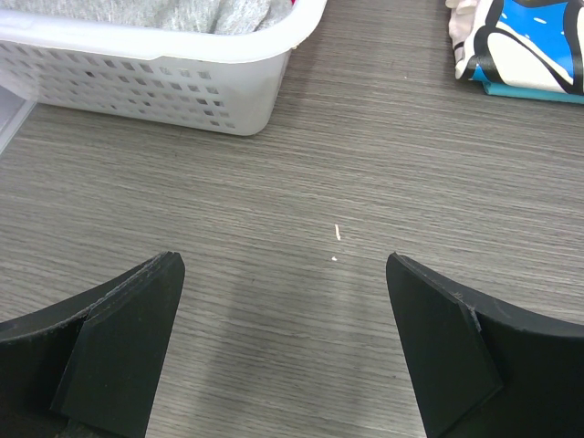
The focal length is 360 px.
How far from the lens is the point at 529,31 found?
0.784 feet

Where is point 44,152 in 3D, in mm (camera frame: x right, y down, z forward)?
(-176, -48, 251)

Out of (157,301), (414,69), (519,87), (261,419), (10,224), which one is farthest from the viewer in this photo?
(414,69)

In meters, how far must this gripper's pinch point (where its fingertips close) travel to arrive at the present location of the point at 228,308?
0.067

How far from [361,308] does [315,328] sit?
0.092 ft

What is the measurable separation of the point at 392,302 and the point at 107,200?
189 mm

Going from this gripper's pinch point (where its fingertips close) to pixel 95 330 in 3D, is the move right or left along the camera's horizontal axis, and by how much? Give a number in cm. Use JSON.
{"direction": "left", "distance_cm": 4.3}

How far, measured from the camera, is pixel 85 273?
0.210 metres

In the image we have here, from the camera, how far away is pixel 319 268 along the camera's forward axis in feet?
0.686

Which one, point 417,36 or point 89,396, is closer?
point 89,396

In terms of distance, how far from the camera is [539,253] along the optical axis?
211 mm

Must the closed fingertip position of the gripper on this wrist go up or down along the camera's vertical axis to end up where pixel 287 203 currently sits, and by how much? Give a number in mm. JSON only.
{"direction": "up", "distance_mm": 29}

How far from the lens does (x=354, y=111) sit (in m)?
0.262

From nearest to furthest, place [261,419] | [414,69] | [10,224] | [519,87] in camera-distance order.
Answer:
[261,419], [10,224], [519,87], [414,69]

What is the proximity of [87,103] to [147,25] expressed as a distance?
9.7 cm

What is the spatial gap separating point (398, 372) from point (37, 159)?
0.271m

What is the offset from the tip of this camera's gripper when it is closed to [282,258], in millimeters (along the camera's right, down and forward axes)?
(-3, 4, 63)

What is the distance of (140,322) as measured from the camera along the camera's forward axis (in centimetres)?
10.8

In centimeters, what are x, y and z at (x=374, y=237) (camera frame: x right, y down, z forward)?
(5.0, 1.0, 21.7)

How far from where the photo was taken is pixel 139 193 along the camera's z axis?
0.234 meters

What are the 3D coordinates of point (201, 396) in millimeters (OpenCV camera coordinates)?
(-46, 89, 180)

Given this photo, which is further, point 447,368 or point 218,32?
point 218,32

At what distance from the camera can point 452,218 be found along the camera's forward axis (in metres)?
0.222

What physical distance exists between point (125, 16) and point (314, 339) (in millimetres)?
190

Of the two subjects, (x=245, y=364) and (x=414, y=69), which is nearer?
(x=245, y=364)

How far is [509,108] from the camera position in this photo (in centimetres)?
26.1

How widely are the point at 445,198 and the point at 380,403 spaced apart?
12.9 cm
